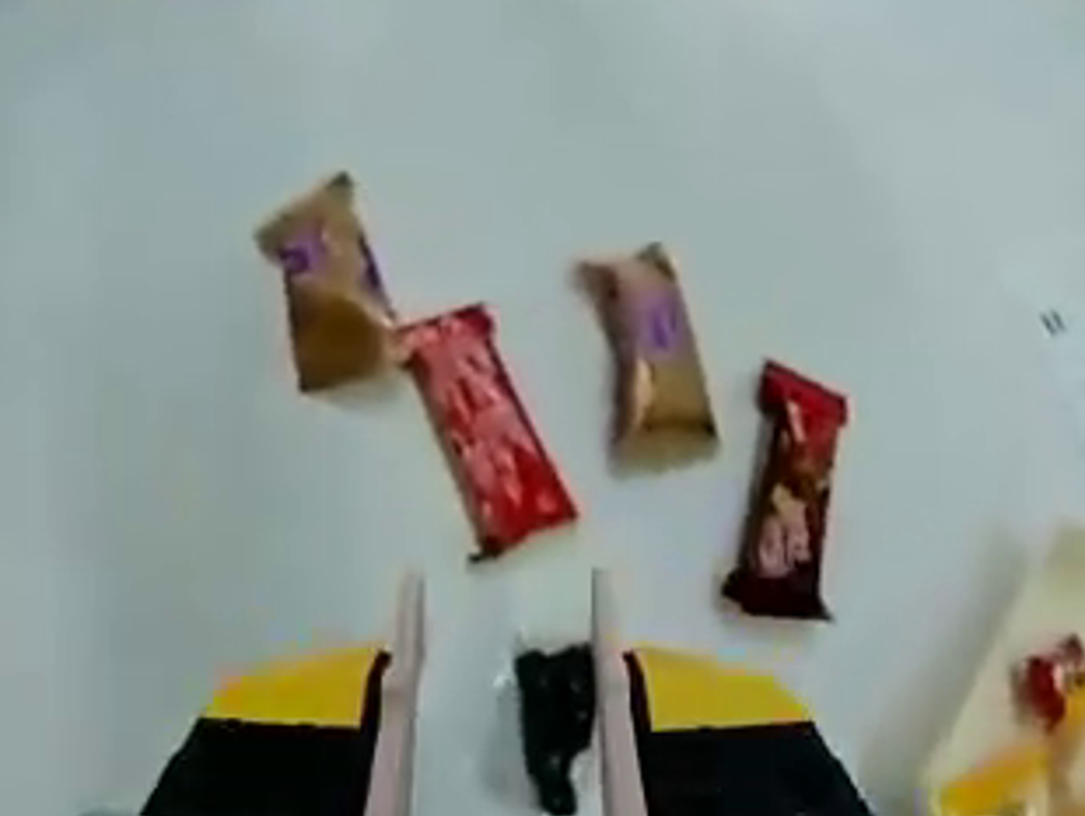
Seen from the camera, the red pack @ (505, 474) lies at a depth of nine inches.
